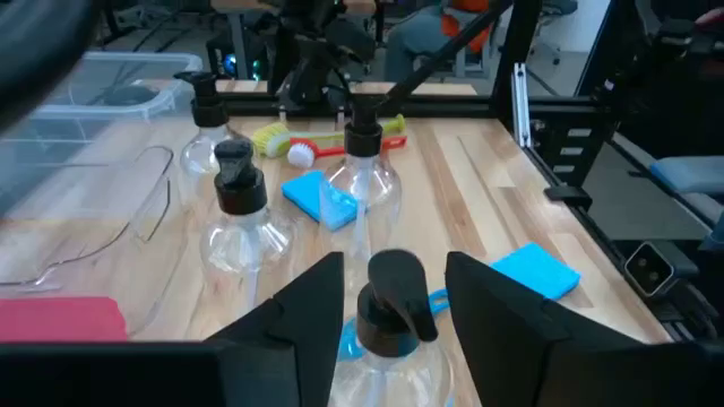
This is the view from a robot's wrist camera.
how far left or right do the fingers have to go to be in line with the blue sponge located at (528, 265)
Lining my fingers up with the blue sponge located at (528, 265) takes a sideways move of 16.3 centimeters to the right.
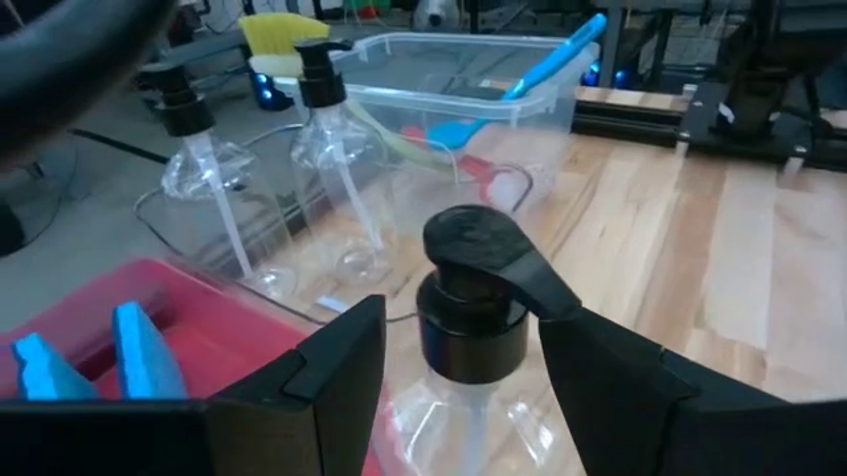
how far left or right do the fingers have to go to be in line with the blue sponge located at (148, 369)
Lining my fingers up with the blue sponge located at (148, 369) takes a sideways move of 16.9 centimeters to the left.
